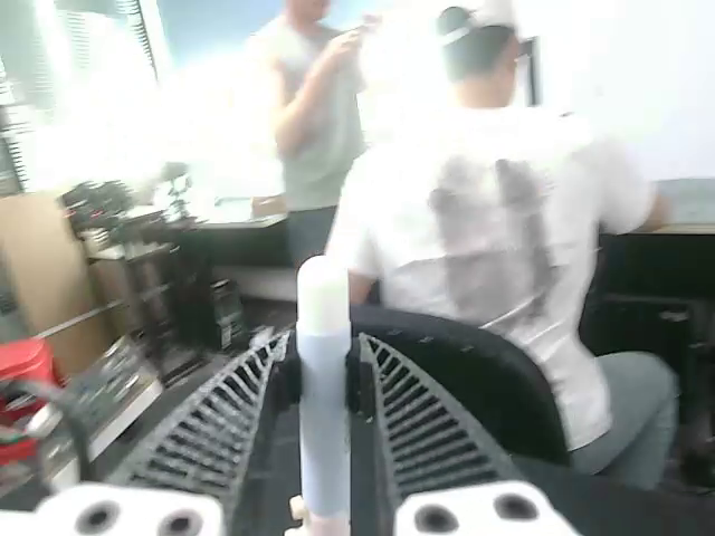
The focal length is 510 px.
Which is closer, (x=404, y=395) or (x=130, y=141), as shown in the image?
(x=404, y=395)

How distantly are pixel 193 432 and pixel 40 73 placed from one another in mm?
3435

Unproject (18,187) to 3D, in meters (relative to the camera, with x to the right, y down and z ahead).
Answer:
(-1.860, -0.411, 2.846)

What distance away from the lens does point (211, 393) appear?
10.2 centimetres

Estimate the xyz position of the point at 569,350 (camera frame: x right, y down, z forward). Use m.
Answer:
(0.331, 0.136, 0.773)

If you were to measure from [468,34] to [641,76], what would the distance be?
1.147m

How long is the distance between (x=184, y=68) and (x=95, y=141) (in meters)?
0.698

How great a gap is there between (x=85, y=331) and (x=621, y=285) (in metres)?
2.524

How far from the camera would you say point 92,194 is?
2635 millimetres

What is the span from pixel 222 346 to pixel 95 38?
200.9cm

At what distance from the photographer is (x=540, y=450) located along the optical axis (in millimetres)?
591

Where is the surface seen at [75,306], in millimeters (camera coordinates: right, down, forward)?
(-1428, 239, 2642)

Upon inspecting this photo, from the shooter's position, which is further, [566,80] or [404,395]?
[566,80]

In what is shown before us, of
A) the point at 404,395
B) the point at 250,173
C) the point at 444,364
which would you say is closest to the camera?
the point at 404,395

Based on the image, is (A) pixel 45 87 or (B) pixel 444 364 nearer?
(B) pixel 444 364

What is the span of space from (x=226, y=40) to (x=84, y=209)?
1.222 meters

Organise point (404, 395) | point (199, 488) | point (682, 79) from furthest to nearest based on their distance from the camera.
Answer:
1. point (682, 79)
2. point (404, 395)
3. point (199, 488)

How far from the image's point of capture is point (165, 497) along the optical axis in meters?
0.074

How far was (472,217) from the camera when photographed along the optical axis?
73.6cm

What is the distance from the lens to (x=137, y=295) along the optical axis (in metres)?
2.491

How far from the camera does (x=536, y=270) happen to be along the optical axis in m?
0.737

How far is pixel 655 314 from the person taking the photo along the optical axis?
1.190 meters

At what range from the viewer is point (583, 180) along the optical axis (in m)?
0.737
